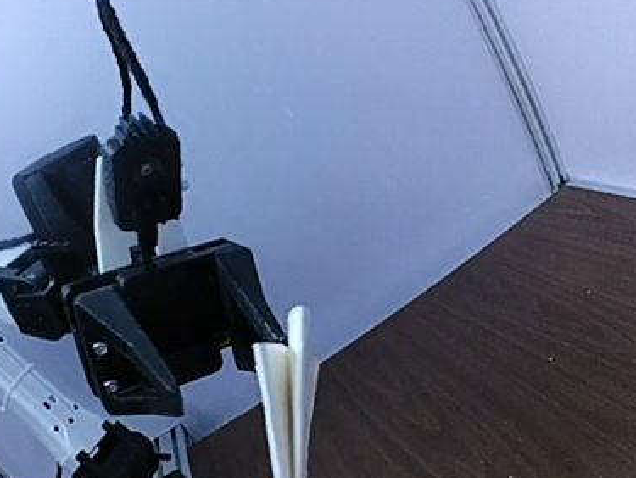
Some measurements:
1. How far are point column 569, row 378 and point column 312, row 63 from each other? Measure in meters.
0.516
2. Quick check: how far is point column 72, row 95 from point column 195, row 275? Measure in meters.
0.498
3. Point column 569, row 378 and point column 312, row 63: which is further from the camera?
point column 312, row 63
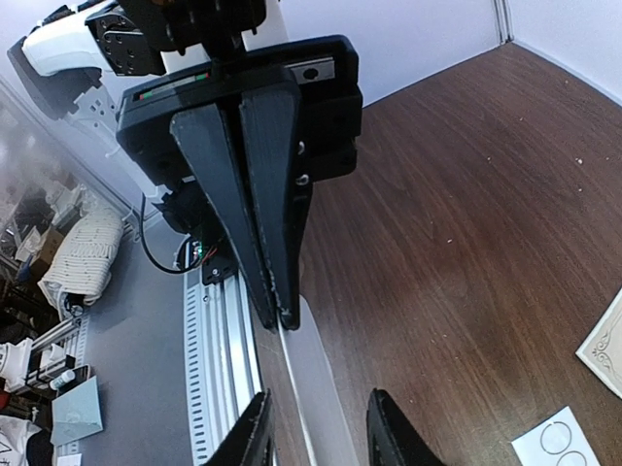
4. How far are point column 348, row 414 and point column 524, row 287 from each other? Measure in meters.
0.239
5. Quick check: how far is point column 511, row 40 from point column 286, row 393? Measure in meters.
0.846
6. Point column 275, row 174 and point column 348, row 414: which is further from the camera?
point column 348, row 414
